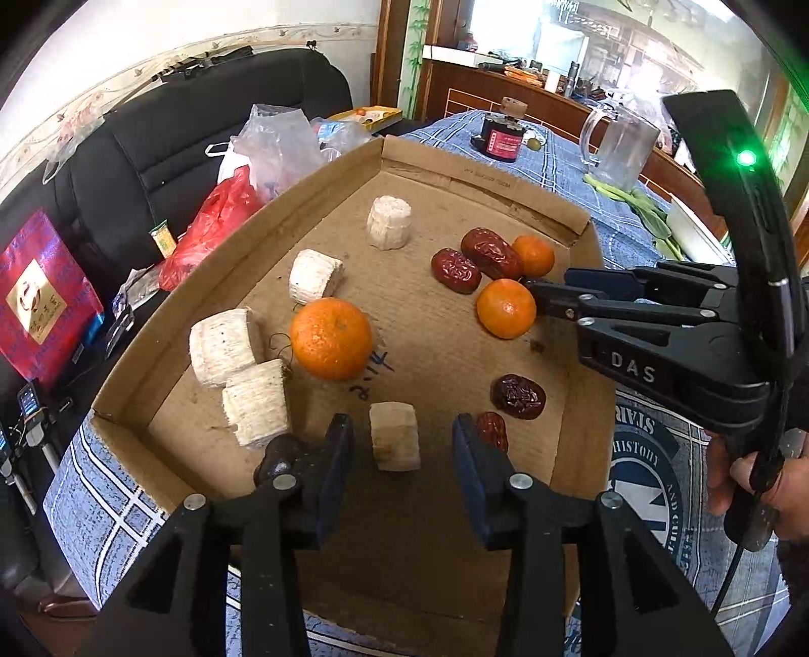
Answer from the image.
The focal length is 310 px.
For the pale chunk at column 395, row 442 to end up at the tray at column 581, row 439, does it shift right or left? Answer: right
In relation to the red date at column 493, row 430, is the dark date at column 275, row 460 right or left in the image? Answer: left
Is the measured width of the pale chunk at column 395, row 442 above 0.03 m? (Y/N) Answer: N
